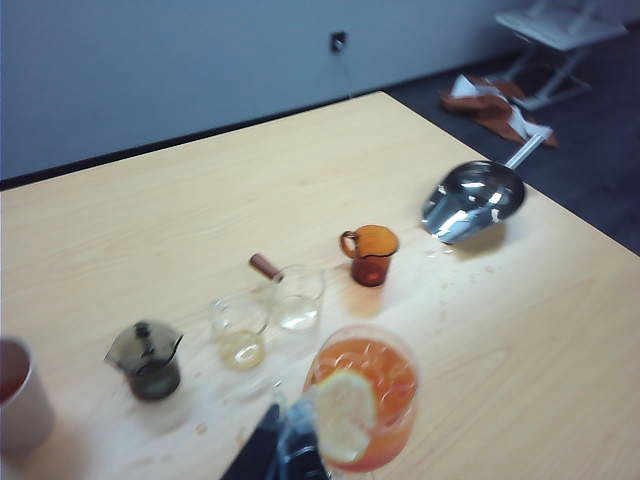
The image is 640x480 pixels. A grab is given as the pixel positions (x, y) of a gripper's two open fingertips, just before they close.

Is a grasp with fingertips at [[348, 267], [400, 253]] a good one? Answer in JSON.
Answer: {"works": true}

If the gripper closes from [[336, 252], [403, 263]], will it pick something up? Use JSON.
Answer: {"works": true}

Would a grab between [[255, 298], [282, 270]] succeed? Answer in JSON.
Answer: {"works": true}

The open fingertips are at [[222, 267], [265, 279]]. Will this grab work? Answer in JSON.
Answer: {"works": false, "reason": "finger_hits_object"}

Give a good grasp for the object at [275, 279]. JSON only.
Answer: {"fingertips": [[248, 296], [287, 271]]}

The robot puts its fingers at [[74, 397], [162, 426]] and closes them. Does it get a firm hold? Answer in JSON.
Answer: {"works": false, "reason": "misses"}

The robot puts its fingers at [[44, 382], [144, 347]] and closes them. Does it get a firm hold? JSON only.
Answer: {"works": false, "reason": "blocked"}

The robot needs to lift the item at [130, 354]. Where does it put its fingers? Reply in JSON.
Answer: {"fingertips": [[101, 380], [195, 346]]}

